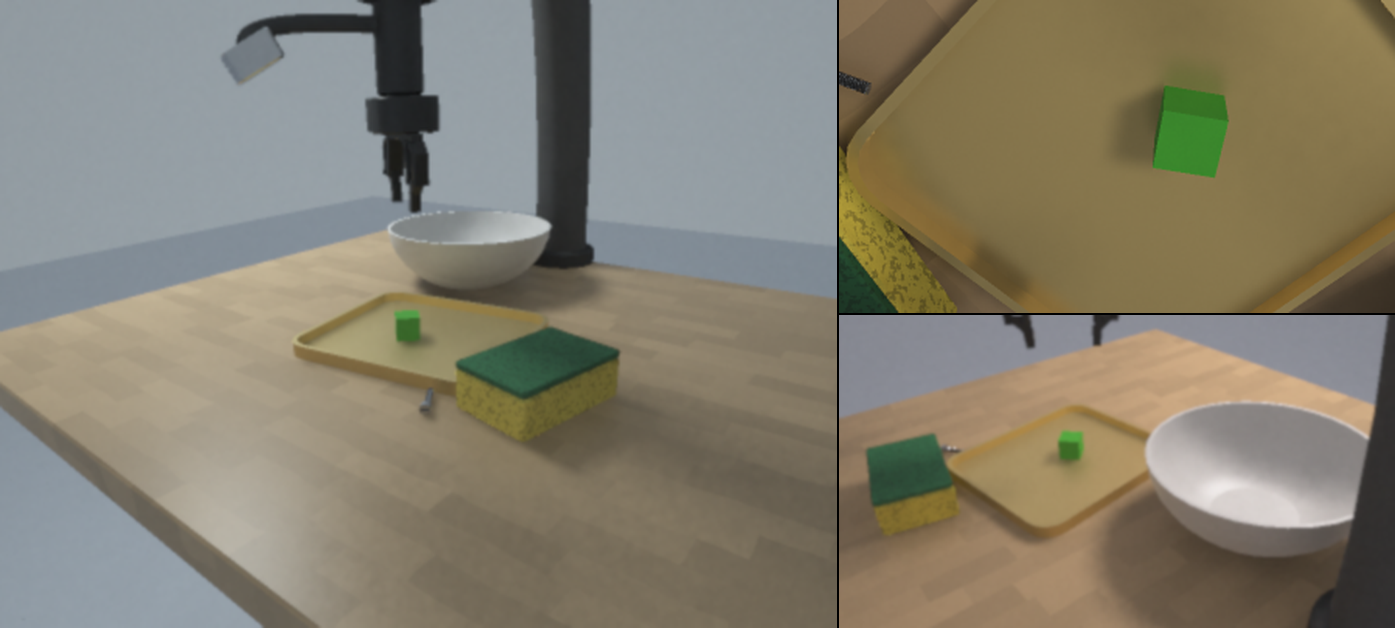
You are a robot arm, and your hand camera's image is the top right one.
The camera is separated from the cube at pixel (1190, 131) by 23.5 cm.
The direct distance between the tray at pixel (1080, 109) and the point at (1389, 262) works out to 14.8 cm.
The cube at pixel (1190, 131) lies at a distance from the point at (1274, 305) of about 10.0 cm.
The depth of the tray at pixel (1080, 109) is 25.9 cm.
